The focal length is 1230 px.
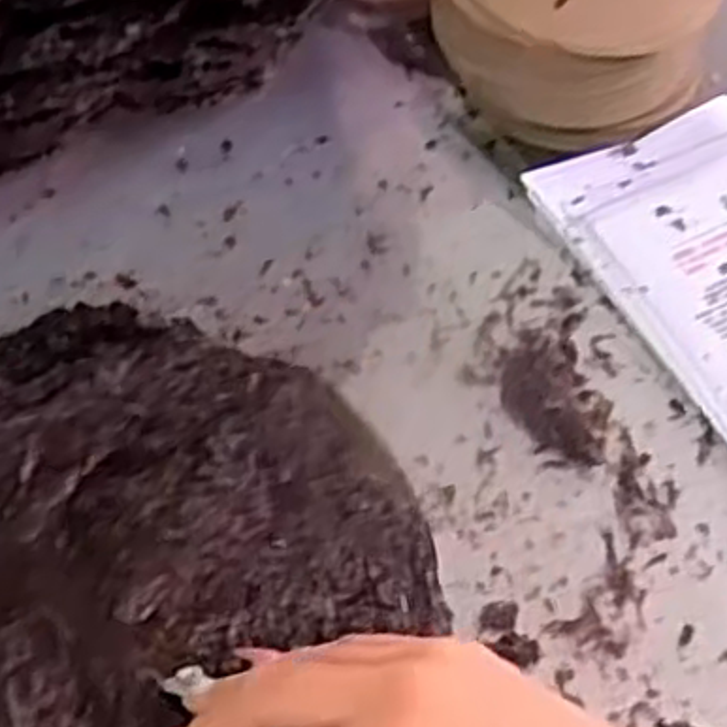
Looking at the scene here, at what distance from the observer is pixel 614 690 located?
52.6 cm

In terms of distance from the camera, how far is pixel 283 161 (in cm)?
70.0

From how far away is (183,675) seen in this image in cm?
41.6

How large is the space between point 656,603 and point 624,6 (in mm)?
340

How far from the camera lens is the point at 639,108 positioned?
0.72m

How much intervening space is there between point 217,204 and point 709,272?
26.8 centimetres

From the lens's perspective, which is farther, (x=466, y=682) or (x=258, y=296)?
(x=258, y=296)

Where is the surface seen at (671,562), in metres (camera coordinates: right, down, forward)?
(0.139, 0.090, 0.563)

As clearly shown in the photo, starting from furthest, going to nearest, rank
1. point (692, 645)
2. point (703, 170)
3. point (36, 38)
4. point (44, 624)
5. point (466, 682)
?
point (703, 170) > point (36, 38) > point (692, 645) > point (44, 624) > point (466, 682)

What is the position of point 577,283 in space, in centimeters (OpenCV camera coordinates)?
(11.4, -4.3, 65.8)

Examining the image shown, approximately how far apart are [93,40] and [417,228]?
199mm

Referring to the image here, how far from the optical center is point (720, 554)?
56.7cm

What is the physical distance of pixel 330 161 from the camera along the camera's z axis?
703 mm

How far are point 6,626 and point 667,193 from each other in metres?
0.43

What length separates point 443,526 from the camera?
0.58m

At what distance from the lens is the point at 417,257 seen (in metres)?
0.67

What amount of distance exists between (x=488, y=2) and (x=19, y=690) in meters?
0.46

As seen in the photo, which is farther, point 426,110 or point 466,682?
point 426,110

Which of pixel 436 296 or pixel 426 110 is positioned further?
pixel 426 110

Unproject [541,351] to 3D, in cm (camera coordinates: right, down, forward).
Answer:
(9.1, -0.6, 63.1)

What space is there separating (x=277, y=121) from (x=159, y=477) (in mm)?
328

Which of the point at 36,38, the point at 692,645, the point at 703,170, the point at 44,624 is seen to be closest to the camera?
the point at 44,624

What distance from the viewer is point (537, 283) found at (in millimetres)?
656
